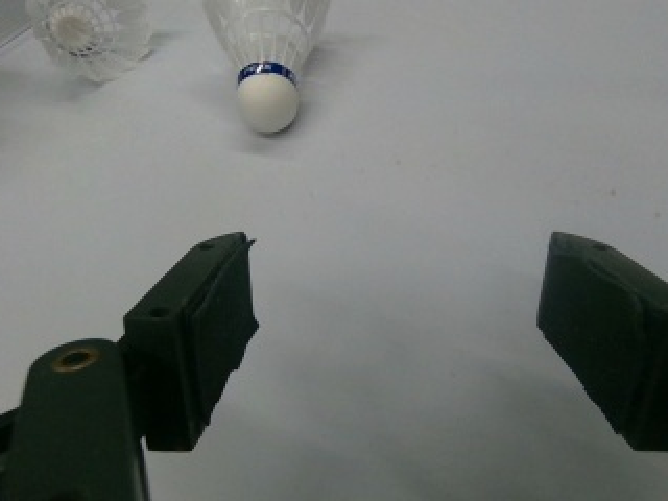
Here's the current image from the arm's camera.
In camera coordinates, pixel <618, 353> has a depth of 72mm.
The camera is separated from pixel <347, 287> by 143mm.
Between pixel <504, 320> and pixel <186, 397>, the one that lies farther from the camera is pixel <504, 320>.
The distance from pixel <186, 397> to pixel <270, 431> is 56mm.
